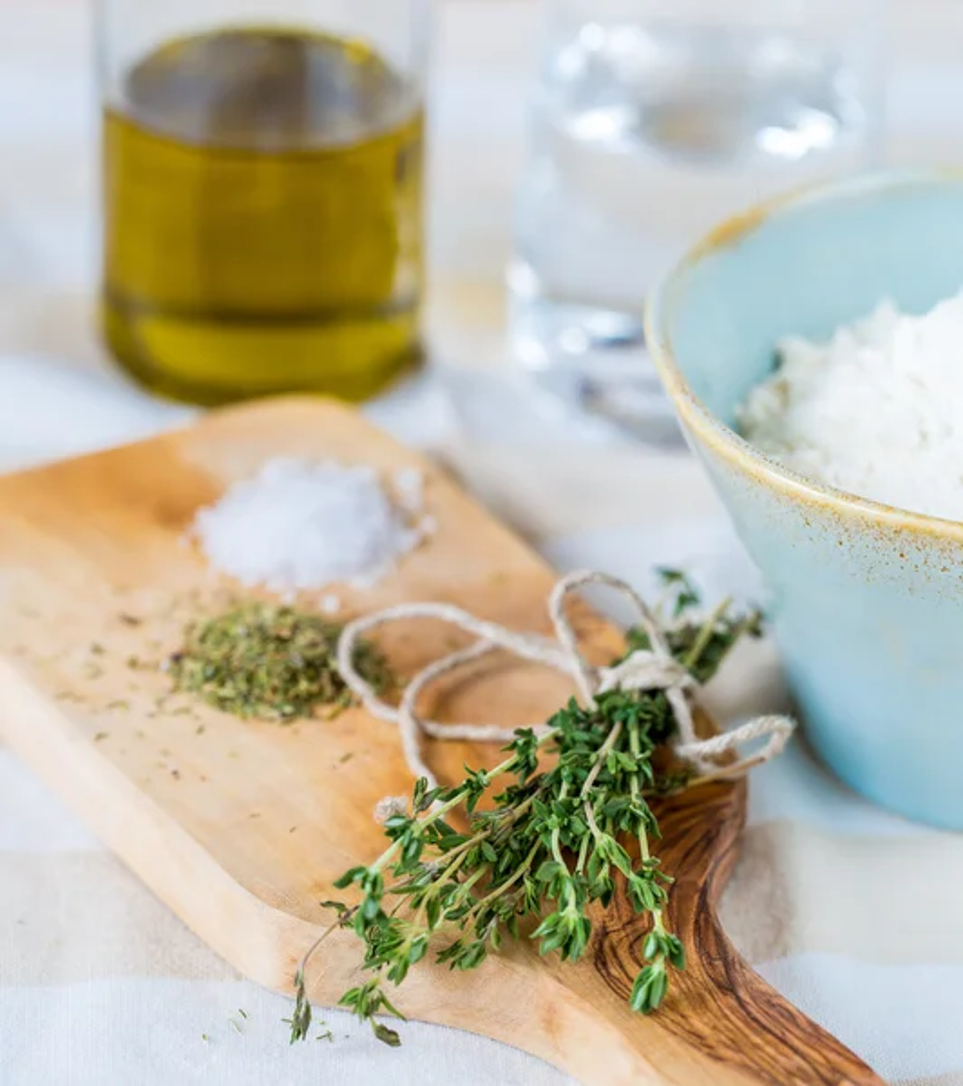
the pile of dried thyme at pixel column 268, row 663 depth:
21.4 inches
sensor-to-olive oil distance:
25.4 inches
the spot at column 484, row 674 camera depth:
21.7 inches
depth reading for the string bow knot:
21.2 inches
